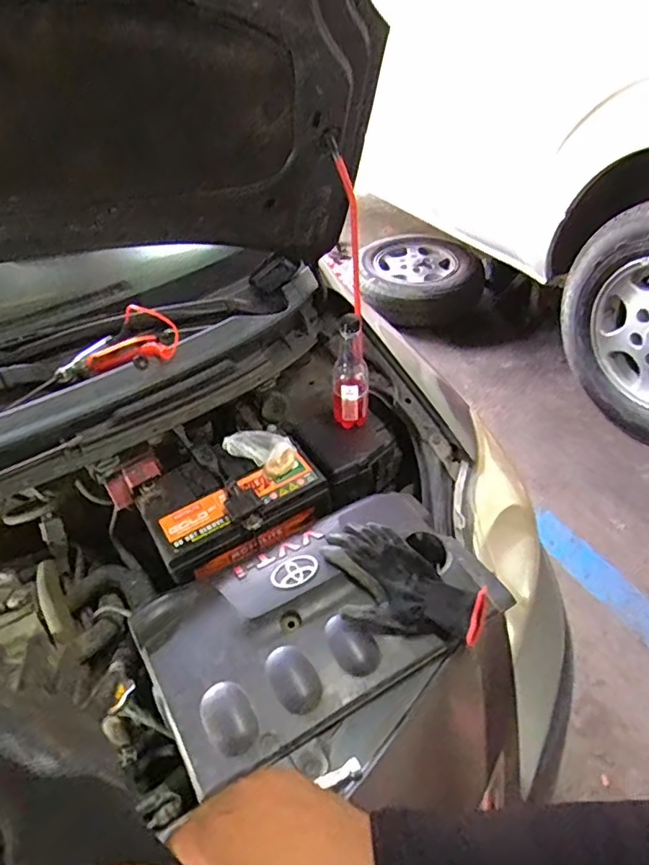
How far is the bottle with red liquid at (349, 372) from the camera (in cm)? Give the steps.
Opposite edges: (351, 314), (351, 429)
Real size ~ 18.2 cm
Apparent size = 429 - 314 = 115 px
Focal length ~ 570 px
Distance = focal length * real size / apparent size = 570 * 18.2 / 115 = 90.2 cm
